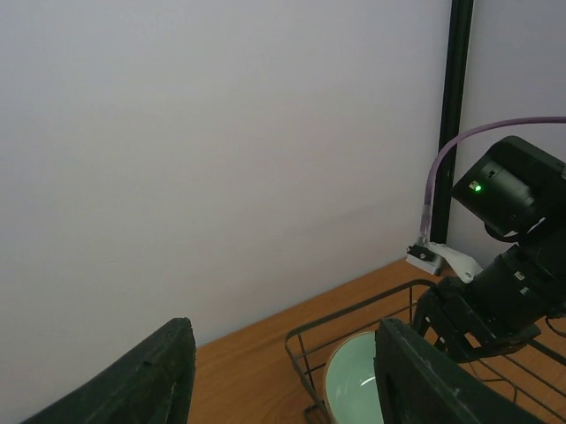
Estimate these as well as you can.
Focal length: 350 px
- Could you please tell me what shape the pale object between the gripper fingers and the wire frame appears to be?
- Round
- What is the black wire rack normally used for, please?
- Holding or drying dishes
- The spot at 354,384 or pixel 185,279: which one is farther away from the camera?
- pixel 185,279
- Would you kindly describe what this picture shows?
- A dark gripper points toward a black wire rack holding a pale round dish on a brown wooden surface, with a black robot arm at the right and a plain light wall behind.
